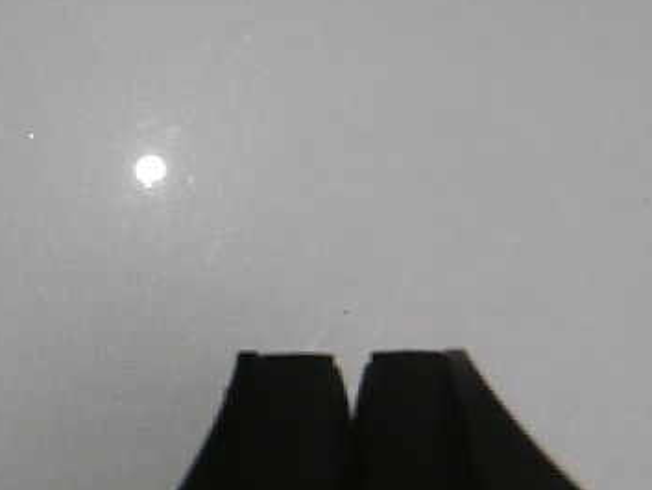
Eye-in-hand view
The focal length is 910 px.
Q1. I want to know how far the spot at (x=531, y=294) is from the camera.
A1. 33.2 centimetres

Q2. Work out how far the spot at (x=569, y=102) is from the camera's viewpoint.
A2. 37.3 centimetres

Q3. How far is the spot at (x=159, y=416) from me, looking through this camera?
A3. 30.8 centimetres

